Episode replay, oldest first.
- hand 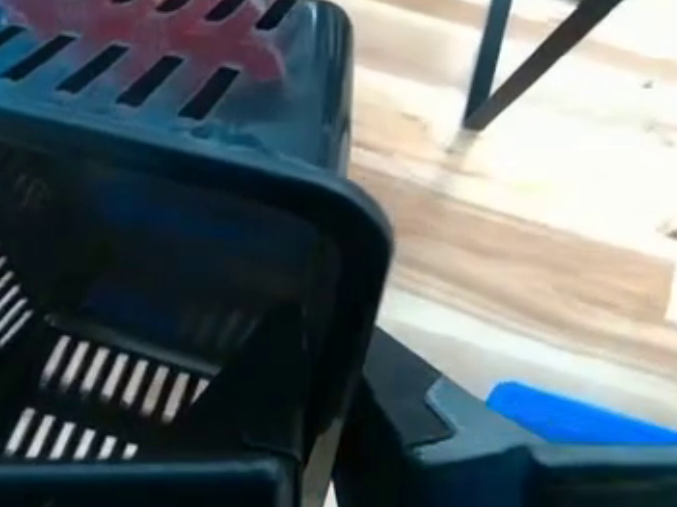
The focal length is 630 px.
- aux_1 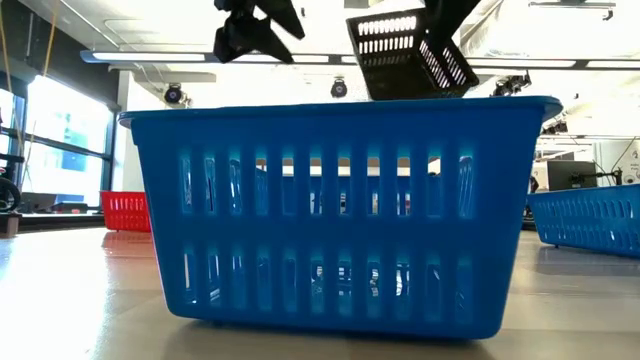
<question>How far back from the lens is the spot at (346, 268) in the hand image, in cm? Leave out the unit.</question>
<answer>6.7</answer>
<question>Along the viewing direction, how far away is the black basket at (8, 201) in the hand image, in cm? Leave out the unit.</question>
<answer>16.6</answer>
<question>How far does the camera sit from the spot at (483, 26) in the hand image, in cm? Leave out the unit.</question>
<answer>38.0</answer>
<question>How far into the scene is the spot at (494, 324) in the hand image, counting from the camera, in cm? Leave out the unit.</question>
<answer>35.7</answer>
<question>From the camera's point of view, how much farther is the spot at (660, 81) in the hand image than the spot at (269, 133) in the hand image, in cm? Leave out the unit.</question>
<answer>32.5</answer>
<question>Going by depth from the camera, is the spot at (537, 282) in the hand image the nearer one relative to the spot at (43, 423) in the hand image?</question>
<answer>no</answer>
